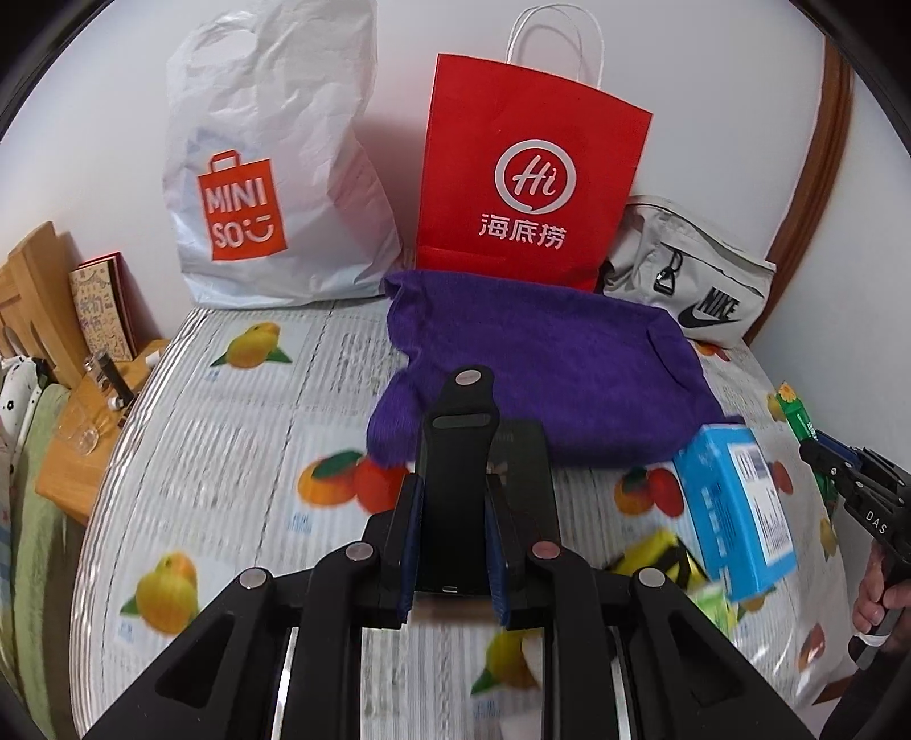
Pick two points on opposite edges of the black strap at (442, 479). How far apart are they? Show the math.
Physical span ≈ 2.1 cm
Opposite edges: (419, 478), (485, 482)
Span in pixels = √((485 - 419)² + (482 - 478)²) = 66 px
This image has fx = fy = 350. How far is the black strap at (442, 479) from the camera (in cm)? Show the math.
Depth = focal length × physical span / span in pixels = 350 × 2.1 / 66 = 11.1 cm
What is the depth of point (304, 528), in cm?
20.8
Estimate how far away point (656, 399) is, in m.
0.33
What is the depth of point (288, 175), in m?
0.21
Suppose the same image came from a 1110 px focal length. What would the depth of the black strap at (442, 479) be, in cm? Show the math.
Depth = focal length × physical span / span in pixels = 1110 × 2.1 / 66 = 35.3 cm
